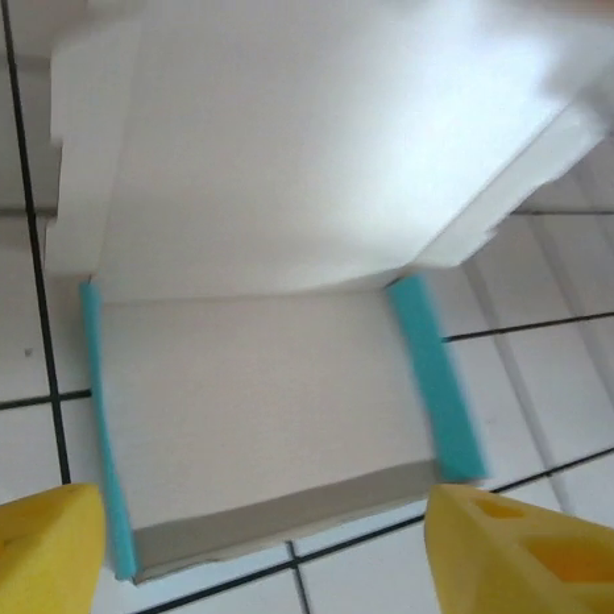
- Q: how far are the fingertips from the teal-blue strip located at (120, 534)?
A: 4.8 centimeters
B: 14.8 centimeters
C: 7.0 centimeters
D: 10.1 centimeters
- B
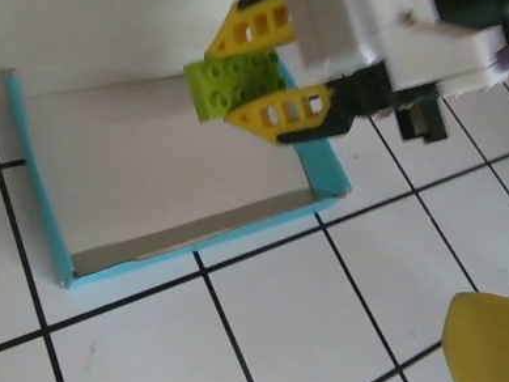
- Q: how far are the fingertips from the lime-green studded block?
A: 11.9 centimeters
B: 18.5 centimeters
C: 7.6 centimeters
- B
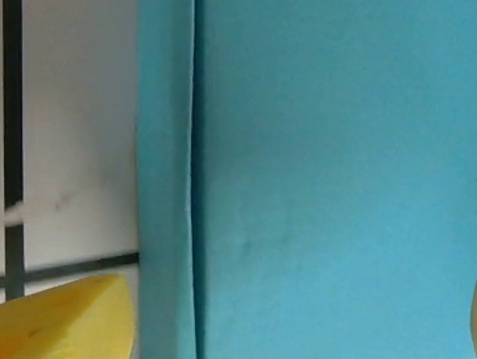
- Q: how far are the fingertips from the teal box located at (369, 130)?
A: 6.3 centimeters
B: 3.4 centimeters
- A
